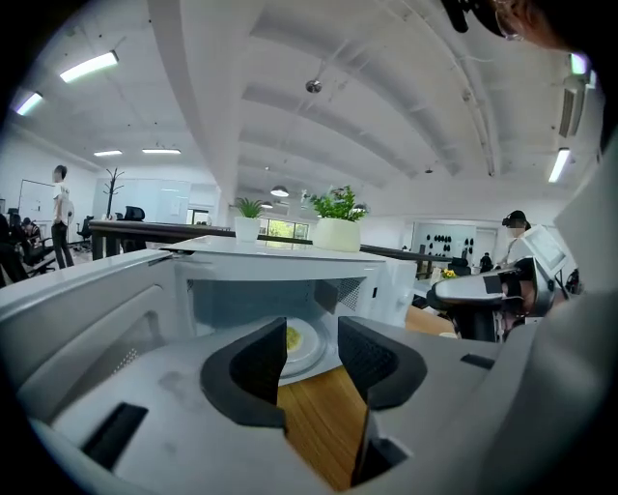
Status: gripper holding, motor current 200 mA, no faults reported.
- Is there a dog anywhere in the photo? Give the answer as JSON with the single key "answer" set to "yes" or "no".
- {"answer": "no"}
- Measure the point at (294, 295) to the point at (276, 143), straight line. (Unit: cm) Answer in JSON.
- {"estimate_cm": 405.3}
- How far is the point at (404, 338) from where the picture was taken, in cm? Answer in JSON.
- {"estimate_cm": 6.4}
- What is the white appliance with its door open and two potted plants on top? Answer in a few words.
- A microwave oven
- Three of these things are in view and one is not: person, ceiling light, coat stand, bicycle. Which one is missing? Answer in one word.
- Bicycle
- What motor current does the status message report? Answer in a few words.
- 200 mA
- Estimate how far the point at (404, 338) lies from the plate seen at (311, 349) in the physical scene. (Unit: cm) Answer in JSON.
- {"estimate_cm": 25.2}
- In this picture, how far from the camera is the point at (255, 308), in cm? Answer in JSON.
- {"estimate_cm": 39.2}
